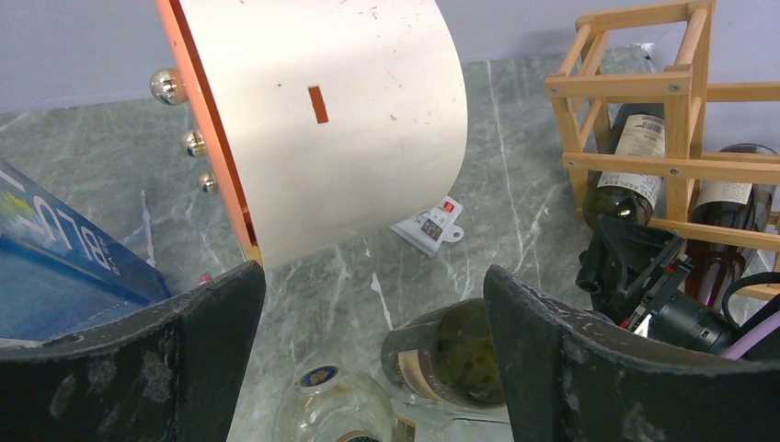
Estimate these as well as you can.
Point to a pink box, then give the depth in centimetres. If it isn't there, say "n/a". n/a
